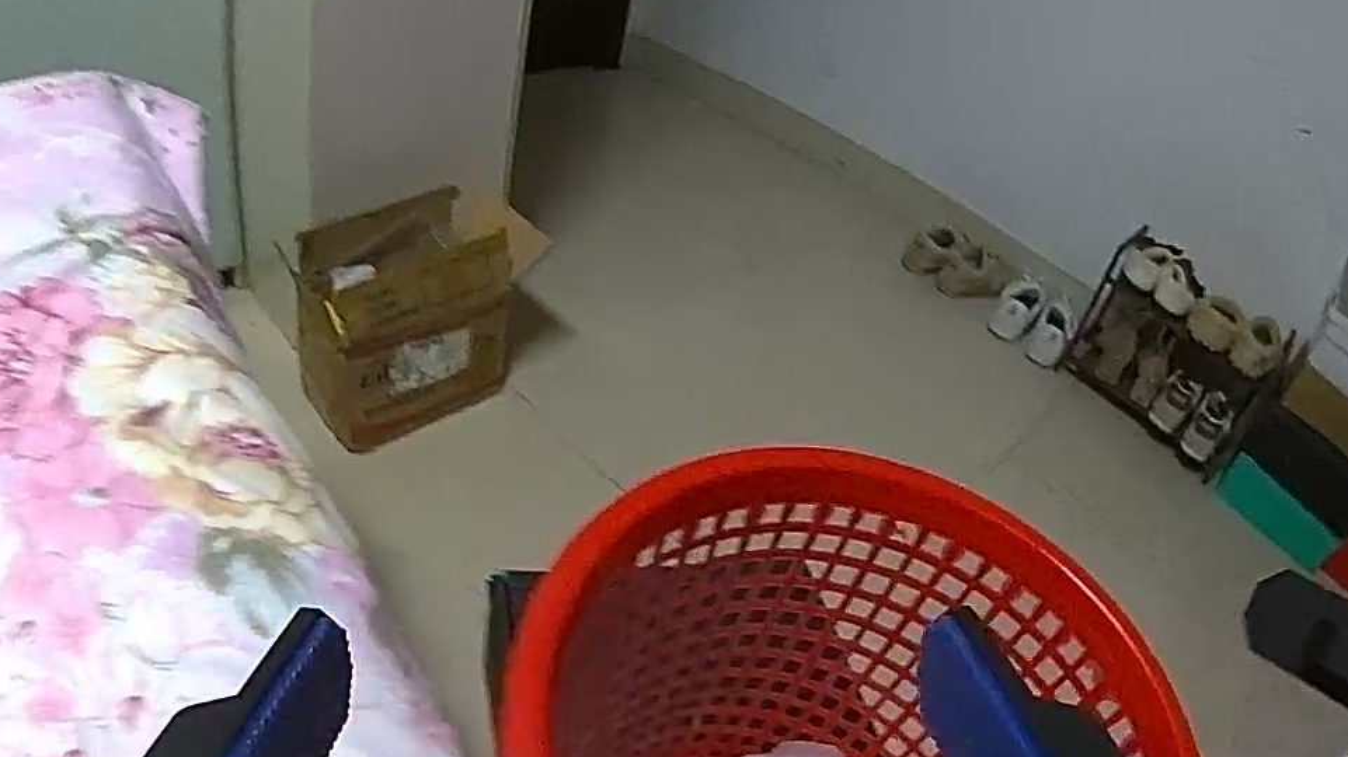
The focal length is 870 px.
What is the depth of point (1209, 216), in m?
1.446
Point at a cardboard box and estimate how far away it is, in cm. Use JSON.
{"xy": [406, 288], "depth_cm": 104.5}
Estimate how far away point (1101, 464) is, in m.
1.393
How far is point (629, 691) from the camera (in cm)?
27.9
